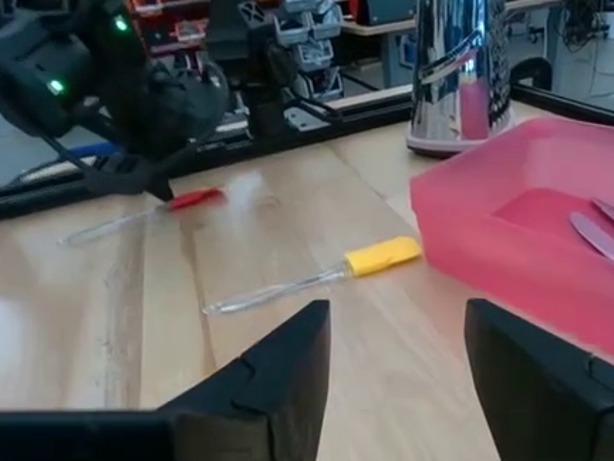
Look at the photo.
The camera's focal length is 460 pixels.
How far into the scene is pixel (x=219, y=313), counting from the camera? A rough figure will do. I'd say 35 centimetres.
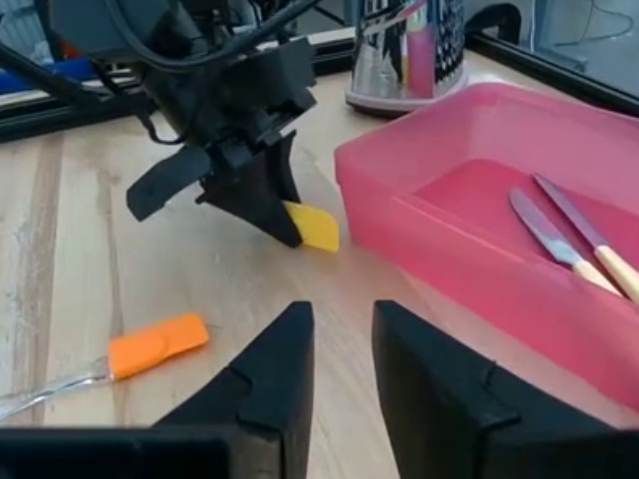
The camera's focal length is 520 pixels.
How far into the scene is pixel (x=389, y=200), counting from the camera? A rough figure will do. I'd say 34 centimetres.
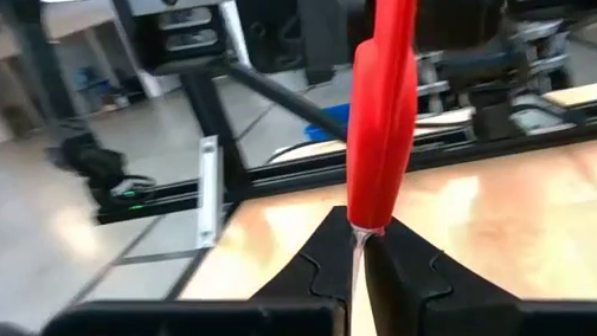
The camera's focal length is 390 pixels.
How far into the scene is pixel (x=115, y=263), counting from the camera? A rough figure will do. I'd say 235 centimetres.
